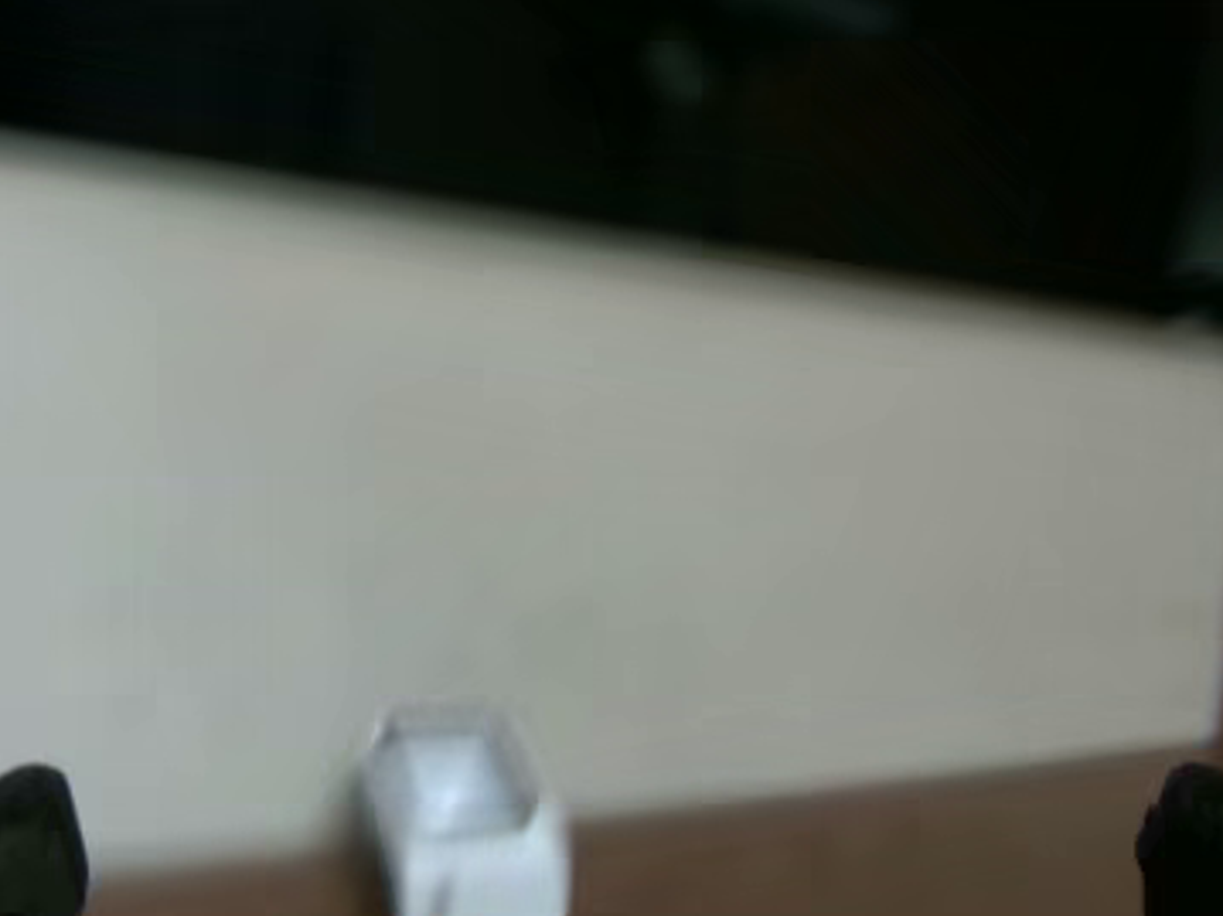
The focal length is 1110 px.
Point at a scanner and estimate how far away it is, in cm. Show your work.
Position in the image: (461, 842)
Edges: (375, 860), (564, 814)
Apparent size = sqrt((564 - 375)^2 + (860 - 814)^2) = 195 px
Actual size: about 9.7 cm
Distance from the camera = focal length * actual size / apparent size = 1110 * 9.7 / 195 = 55.2 cm
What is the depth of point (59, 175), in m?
0.547
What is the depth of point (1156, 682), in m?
1.008
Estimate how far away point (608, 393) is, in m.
0.704
